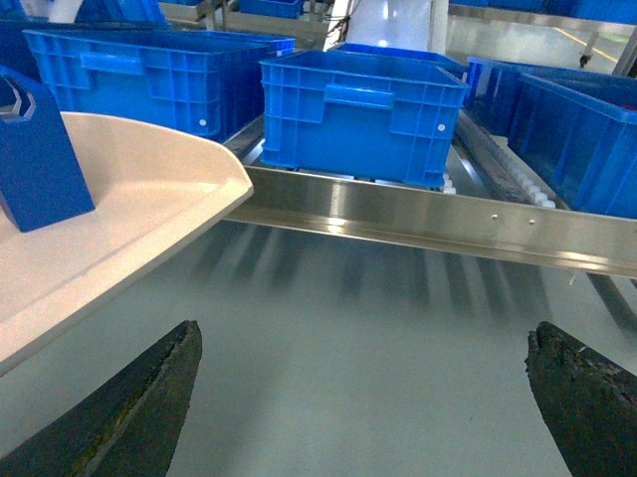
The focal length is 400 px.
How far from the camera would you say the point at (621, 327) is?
~93.5 centimeters
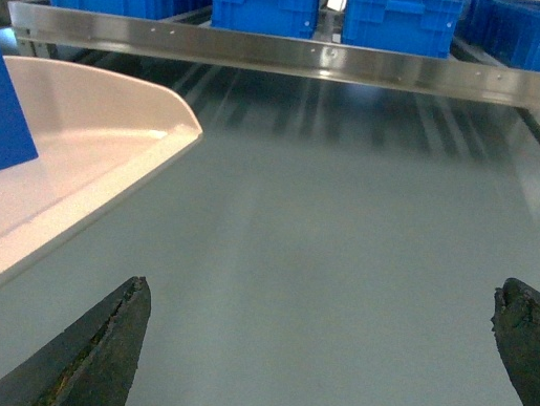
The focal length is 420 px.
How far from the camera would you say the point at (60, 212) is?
~21.0 centimeters
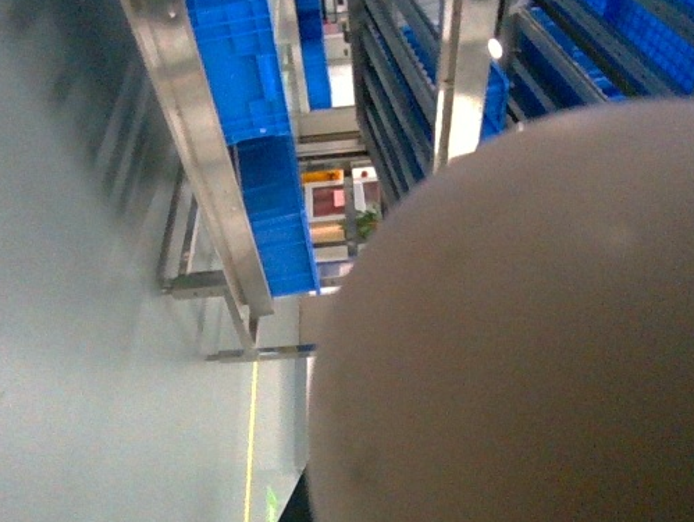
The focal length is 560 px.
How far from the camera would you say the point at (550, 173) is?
~8.0 centimeters
